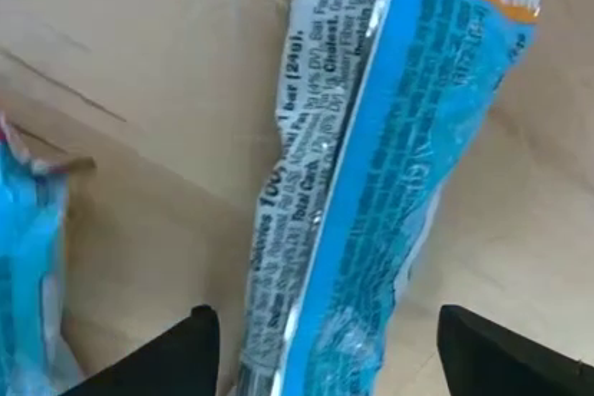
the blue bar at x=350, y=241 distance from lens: 3.1 in
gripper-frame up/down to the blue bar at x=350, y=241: Up 1.2 in
